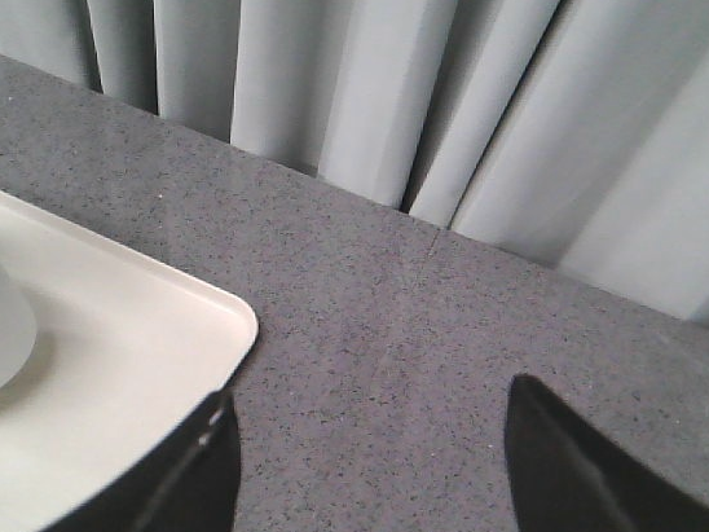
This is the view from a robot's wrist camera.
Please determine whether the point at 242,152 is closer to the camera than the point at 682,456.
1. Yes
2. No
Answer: 2. No
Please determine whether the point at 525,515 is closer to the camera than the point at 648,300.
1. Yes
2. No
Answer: 1. Yes
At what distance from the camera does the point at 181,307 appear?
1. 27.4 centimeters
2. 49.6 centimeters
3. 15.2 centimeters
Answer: 2. 49.6 centimeters
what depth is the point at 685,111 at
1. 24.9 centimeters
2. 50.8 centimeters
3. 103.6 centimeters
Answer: 2. 50.8 centimeters
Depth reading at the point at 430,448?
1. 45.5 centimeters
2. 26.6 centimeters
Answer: 1. 45.5 centimeters
